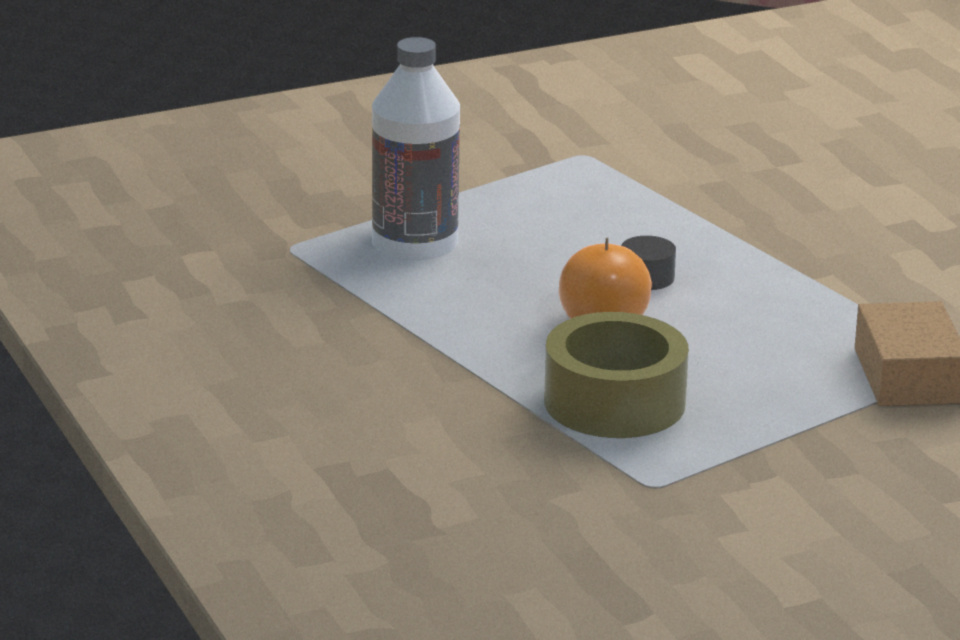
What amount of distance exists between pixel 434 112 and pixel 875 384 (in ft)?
1.355

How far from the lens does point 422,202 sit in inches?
97.90

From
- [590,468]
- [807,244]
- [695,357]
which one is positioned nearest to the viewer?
[590,468]

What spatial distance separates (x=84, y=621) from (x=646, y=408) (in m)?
1.588

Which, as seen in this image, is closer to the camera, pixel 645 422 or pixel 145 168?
pixel 645 422

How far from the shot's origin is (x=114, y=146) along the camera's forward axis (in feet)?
8.836

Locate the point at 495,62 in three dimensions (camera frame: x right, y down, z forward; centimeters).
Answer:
(1.4, -23.5, 286.7)

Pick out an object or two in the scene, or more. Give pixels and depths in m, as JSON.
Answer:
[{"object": "box", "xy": [909, 352], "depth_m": 2.306}]

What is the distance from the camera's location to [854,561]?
213.0 centimetres

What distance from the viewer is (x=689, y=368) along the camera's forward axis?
236.1 cm

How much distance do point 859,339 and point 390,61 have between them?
2.876 meters

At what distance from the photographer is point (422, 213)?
8.174ft

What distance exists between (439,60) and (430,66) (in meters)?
2.735

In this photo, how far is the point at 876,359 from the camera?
231.6 centimetres

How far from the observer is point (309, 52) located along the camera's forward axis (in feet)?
17.083

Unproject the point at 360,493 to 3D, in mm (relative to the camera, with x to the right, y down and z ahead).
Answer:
(-84, 121, 2197)

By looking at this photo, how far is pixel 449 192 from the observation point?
8.192 ft

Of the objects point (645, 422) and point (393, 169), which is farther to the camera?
point (393, 169)
